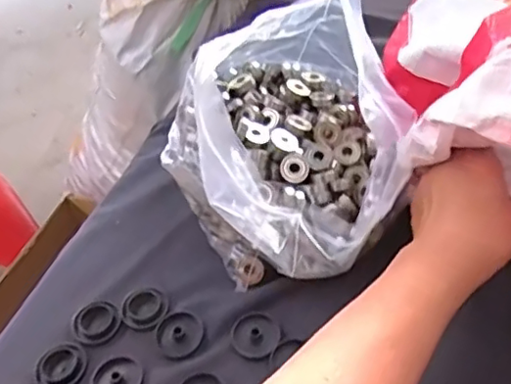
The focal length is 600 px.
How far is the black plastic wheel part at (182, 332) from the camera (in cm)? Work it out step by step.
Endpoints: (155, 334), (204, 334)
Actual span ~ 3.5 cm
Span in pixels = 204 - 155 = 49 px
Depth = focal length * actual span / span in pixels = 600 * 3.5 / 49 = 42.9 cm
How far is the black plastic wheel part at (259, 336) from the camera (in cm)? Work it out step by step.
Endpoints: (230, 335), (281, 335)
Actual span ~ 3.6 cm
Span in pixels = 281 - 230 = 51 px
Depth = focal length * actual span / span in pixels = 600 * 3.6 / 51 = 42.4 cm
